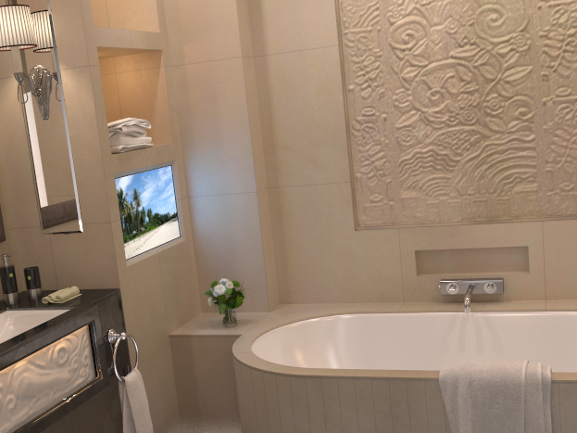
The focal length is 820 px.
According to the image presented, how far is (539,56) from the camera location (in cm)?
367

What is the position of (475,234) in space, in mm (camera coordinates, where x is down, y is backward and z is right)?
(83, -3843, 857)

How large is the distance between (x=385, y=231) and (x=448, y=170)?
41 cm

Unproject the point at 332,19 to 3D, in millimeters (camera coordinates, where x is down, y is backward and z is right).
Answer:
(-910, -3886, 203)

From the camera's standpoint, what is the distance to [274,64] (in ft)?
13.1

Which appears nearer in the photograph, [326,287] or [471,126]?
[471,126]

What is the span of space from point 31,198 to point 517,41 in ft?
7.26

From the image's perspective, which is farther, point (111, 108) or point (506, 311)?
point (111, 108)

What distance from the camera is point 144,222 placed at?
3699 millimetres

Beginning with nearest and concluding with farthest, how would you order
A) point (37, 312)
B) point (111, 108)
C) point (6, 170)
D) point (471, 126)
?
1. point (37, 312)
2. point (6, 170)
3. point (471, 126)
4. point (111, 108)

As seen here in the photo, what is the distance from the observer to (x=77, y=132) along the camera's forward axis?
132 inches

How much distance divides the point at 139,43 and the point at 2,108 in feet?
2.24

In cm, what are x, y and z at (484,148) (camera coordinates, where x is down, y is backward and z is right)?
(-30, -380, 88)

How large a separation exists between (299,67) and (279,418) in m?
1.70

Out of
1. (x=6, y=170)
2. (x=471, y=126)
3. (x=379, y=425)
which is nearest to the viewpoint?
(x=379, y=425)

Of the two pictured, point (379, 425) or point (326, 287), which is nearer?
point (379, 425)

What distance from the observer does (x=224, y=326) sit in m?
3.84

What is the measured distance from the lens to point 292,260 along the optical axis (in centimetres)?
414

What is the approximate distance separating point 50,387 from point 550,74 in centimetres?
246

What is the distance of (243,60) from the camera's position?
3893 mm

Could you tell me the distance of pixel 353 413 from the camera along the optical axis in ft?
9.92

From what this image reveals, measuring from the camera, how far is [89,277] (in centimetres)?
346

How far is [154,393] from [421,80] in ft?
6.14
